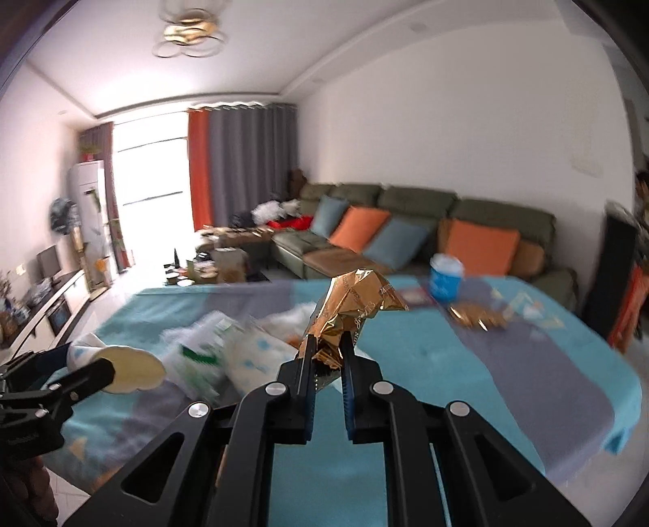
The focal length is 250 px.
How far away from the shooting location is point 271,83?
256.5 centimetres

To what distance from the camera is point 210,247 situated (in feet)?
7.012

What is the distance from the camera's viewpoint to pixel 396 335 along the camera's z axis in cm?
34.6

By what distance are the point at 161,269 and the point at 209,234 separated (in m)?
1.019

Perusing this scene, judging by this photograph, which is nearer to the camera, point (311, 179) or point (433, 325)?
point (433, 325)

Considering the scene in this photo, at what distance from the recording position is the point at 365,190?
2.217 meters

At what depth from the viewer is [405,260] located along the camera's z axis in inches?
62.36

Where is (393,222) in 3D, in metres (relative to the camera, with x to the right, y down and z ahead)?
(0.490, -0.433, 1.761)

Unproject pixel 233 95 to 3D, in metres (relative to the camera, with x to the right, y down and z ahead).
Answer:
(-1.349, -2.676, 2.655)

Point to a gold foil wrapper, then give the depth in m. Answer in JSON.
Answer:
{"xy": [353, 312], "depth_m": 0.120}

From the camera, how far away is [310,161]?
344.6 centimetres

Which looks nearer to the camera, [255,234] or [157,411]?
[157,411]

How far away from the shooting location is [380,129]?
210.4cm

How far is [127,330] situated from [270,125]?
13.199 feet

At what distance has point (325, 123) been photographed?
2.881 metres

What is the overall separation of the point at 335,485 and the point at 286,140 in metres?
4.270

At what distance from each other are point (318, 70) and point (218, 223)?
263.6 cm

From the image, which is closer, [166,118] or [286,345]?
[286,345]
